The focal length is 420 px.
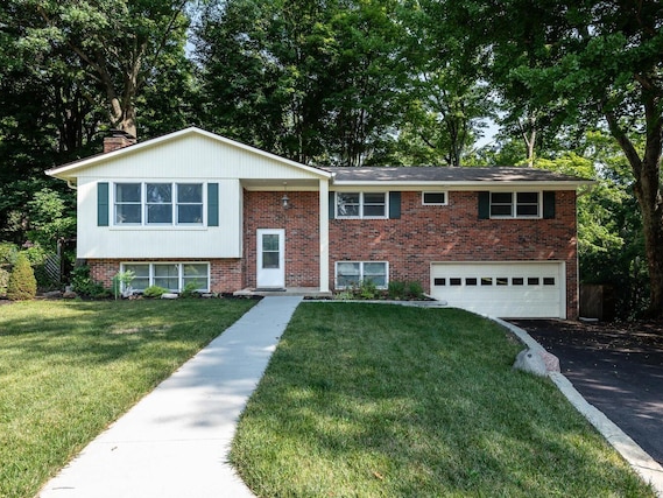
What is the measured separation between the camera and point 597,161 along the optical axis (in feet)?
63.3

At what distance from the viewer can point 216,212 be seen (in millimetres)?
12493

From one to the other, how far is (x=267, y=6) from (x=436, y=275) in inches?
579

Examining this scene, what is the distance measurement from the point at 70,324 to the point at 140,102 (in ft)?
53.1

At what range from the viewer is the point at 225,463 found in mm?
2877

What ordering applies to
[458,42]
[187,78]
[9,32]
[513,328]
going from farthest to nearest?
1. [187,78]
2. [9,32]
3. [458,42]
4. [513,328]

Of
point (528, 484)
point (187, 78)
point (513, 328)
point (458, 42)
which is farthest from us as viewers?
point (187, 78)

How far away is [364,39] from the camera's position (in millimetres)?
19688

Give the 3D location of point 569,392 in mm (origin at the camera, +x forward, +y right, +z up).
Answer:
(4611, 2581, -1558)

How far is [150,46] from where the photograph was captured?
18.4 m

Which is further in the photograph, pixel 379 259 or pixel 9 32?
pixel 9 32

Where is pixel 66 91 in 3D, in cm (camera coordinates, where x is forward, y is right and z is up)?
(2178, -1389, 825)

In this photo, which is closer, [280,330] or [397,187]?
[280,330]

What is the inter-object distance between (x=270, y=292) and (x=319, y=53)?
46.5 feet

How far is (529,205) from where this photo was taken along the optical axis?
13.9m

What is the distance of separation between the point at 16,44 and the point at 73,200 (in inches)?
223

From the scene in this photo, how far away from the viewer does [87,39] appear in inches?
634

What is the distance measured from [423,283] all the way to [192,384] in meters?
10.1

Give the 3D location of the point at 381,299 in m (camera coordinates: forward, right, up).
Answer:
(11.93, 1.41, -1.42)

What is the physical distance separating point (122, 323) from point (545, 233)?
12.5m

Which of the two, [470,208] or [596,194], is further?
[596,194]

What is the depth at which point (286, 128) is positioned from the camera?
74.9 feet

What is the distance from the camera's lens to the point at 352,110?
73.1 ft
